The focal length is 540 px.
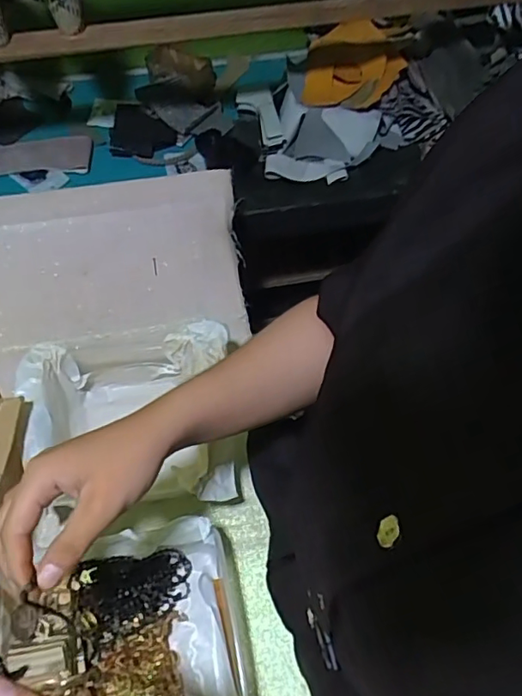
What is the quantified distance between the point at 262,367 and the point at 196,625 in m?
0.27

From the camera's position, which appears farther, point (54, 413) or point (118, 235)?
point (118, 235)

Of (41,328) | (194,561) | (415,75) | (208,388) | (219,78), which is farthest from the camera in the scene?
(219,78)

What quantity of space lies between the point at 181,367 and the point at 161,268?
0.17 metres

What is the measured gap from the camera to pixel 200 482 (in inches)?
19.32

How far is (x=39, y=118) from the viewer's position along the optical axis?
3.312ft

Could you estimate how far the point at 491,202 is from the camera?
260 millimetres

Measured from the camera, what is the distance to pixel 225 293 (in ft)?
2.26

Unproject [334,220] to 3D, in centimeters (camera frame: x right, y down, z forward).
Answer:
(12.6, -21.9, 93.8)

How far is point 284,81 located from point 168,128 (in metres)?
0.23

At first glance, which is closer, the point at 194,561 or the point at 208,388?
the point at 208,388

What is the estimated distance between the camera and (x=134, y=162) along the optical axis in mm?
956

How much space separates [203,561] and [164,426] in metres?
0.23

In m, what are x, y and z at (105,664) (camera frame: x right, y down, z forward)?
(-0.133, 0.271, 0.463)

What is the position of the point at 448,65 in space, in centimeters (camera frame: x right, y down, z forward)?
(31.1, -46.9, 91.1)

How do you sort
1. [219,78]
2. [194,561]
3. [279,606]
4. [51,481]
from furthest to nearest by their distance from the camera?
[219,78], [194,561], [279,606], [51,481]

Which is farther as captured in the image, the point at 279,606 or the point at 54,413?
the point at 54,413

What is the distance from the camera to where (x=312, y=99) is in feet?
3.00

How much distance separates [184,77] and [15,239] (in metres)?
0.51

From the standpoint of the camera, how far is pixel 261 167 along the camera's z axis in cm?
97.1

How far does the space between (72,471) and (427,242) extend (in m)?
0.24

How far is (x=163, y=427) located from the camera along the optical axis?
348 mm

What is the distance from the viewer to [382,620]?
0.792 ft
